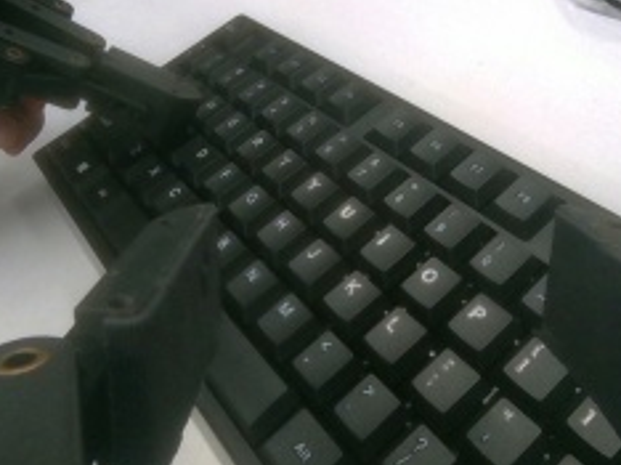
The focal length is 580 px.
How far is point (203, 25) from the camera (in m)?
0.347
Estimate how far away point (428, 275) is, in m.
0.171
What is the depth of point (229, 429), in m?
0.161
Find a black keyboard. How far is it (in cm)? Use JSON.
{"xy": [396, 407], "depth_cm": 14.8}
